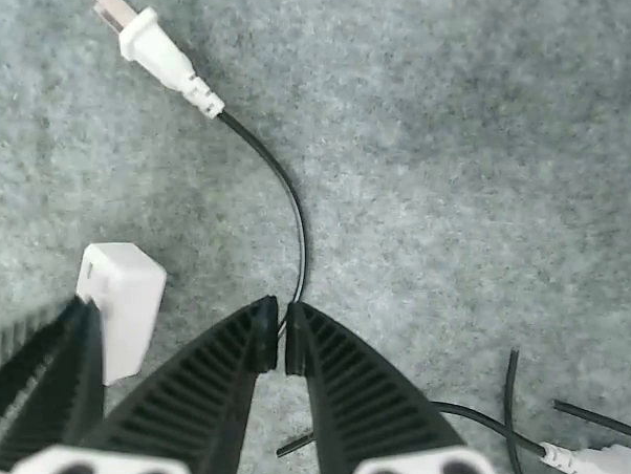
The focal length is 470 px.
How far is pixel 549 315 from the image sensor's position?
0.208 metres

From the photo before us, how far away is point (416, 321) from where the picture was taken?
21.0 cm

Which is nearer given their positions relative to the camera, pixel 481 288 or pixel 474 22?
pixel 474 22

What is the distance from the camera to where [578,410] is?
0.220m

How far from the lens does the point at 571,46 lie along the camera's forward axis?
173 millimetres

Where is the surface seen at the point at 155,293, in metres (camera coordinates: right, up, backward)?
(-0.062, -0.022, -0.183)

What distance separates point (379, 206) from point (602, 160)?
0.283ft

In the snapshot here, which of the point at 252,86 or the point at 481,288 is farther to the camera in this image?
the point at 481,288

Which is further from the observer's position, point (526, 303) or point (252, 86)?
point (526, 303)

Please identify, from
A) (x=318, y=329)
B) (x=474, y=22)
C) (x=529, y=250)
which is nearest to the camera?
(x=318, y=329)

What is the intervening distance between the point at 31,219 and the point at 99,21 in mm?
86

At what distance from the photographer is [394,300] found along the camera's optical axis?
0.207 m

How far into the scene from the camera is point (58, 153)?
0.619ft

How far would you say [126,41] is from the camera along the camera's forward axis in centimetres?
15.1

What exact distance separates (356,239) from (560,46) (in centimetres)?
10.2

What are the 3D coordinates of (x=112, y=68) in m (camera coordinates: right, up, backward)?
(-0.076, 0.063, -0.178)

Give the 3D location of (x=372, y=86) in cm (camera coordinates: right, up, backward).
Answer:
(2.1, 5.6, -17.8)

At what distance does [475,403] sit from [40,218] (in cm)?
20.9

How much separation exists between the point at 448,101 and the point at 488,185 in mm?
37

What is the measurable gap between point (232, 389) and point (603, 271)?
0.567ft

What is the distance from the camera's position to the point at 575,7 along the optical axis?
16.9 cm

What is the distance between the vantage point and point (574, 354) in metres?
0.214

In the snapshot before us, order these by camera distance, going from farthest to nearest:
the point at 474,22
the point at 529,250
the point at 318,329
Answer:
1. the point at 529,250
2. the point at 474,22
3. the point at 318,329
